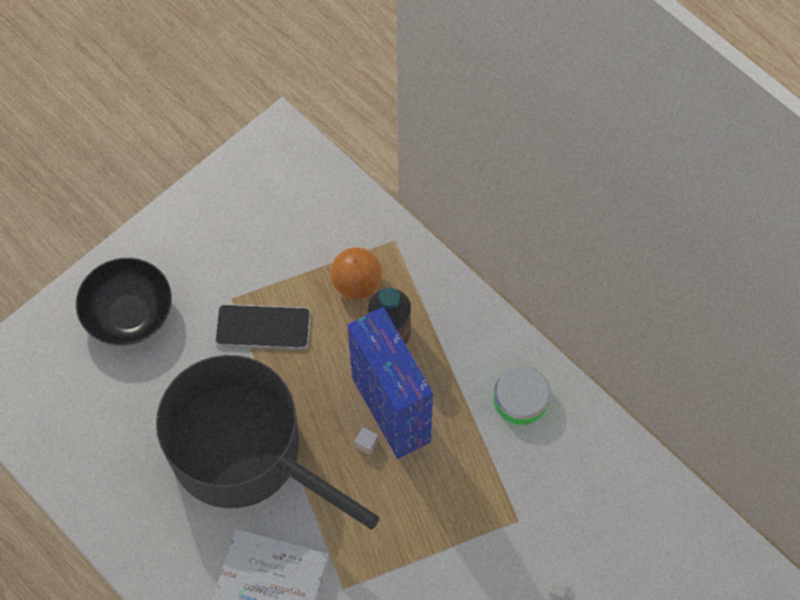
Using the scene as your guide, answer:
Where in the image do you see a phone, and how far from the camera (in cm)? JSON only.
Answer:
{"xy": [263, 327], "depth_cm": 235.3}

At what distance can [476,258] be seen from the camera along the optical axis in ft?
10.381

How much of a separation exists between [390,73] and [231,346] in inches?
48.53

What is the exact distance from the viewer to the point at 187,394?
2272 millimetres

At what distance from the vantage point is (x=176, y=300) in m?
2.383

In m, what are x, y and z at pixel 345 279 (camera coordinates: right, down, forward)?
(-0.083, -0.031, 2.324)

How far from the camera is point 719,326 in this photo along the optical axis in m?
2.520

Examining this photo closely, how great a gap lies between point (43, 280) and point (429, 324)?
1.155m

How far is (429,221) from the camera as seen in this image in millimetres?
3229

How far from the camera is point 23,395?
7.608ft

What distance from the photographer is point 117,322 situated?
2364 millimetres

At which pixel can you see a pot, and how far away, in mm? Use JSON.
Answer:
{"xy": [237, 436], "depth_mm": 2285}

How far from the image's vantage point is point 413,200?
321.8 centimetres

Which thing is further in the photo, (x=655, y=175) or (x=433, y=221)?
(x=433, y=221)

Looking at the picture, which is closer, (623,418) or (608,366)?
(623,418)

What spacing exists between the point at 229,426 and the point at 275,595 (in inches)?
10.82

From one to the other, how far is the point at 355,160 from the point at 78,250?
62.1 cm

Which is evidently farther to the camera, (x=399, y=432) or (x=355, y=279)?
(x=355, y=279)

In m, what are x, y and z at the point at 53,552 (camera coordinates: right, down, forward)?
(-0.670, 0.489, 2.962)
